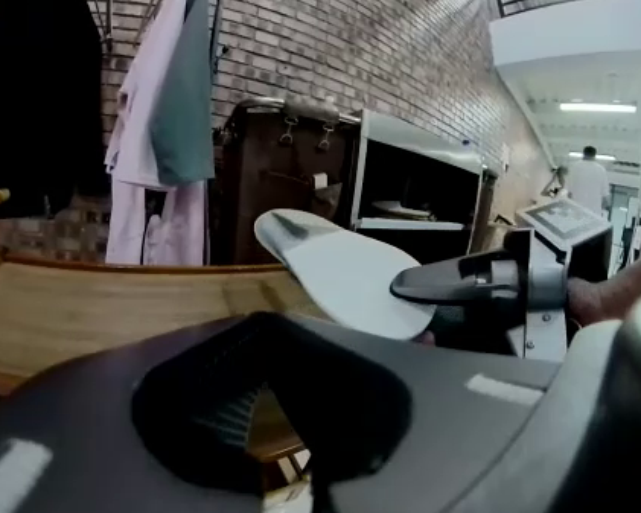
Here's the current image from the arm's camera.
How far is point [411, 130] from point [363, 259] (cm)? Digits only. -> 59.2
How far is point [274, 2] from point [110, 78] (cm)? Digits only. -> 80.2
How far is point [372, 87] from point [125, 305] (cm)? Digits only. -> 141.5
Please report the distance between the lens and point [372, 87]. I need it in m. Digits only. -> 1.069
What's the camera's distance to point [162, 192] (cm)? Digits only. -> 46.9
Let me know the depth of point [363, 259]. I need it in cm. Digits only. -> 26.7
